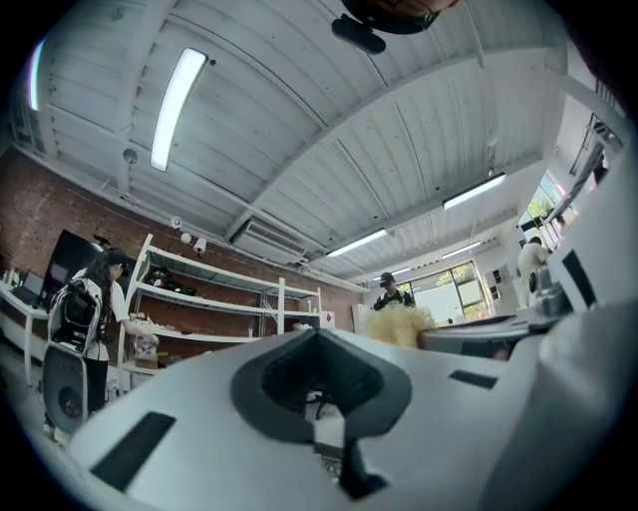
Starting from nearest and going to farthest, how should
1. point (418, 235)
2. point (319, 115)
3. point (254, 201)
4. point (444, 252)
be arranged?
point (319, 115)
point (254, 201)
point (418, 235)
point (444, 252)

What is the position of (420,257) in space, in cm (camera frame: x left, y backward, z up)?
(-293.5, -385.5, -9.2)

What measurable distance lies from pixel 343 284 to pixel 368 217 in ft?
9.890

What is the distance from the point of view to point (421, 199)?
216.1cm

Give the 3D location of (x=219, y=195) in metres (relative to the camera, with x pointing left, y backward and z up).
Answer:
(1.432, -1.869, 0.868)

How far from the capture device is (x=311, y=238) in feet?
10.028

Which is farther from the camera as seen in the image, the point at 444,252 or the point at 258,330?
the point at 444,252

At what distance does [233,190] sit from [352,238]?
2320mm

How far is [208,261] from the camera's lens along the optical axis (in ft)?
7.215

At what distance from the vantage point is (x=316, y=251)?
138.73 inches

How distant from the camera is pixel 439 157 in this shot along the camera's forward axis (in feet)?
4.825

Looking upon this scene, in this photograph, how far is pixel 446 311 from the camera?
13.832ft

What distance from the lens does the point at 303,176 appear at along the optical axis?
178.6 cm

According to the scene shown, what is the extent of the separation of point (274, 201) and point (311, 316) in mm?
2301

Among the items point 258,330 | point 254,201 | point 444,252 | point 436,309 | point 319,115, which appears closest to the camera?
point 319,115

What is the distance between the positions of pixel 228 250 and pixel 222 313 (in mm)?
1143

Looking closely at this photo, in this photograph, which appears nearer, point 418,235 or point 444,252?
point 418,235

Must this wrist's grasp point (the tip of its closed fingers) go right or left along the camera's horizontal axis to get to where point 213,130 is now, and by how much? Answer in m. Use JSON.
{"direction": "left", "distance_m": 1.093}

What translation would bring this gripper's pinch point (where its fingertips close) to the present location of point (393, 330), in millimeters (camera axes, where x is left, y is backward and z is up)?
(-72, -32, -28)

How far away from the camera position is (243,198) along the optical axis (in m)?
1.988

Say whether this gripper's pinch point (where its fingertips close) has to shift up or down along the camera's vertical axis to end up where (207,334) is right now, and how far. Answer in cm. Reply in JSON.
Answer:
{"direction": "down", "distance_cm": 114.9}

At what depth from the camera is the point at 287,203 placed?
7.144ft

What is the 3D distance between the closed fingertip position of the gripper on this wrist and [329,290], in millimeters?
4648

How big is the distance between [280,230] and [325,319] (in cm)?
205.5

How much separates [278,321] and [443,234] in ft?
13.765

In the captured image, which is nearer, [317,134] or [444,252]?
[317,134]

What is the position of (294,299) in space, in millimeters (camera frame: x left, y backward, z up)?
(553, -3366, -1045)
